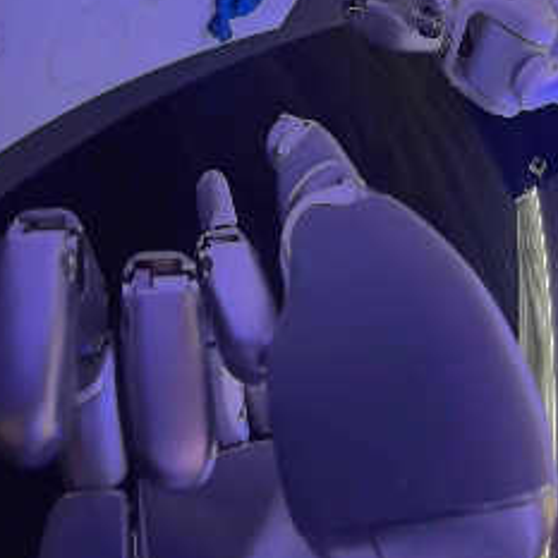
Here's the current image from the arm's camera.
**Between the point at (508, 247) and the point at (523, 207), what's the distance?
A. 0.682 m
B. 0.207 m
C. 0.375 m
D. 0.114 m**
A

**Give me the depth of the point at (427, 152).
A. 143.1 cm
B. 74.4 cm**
A

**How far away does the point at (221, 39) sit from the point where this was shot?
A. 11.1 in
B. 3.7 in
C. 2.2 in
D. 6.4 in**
A

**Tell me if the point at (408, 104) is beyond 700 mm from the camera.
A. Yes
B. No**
A

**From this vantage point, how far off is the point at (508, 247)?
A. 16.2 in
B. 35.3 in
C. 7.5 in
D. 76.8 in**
D

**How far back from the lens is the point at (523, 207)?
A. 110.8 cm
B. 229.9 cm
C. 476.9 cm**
B

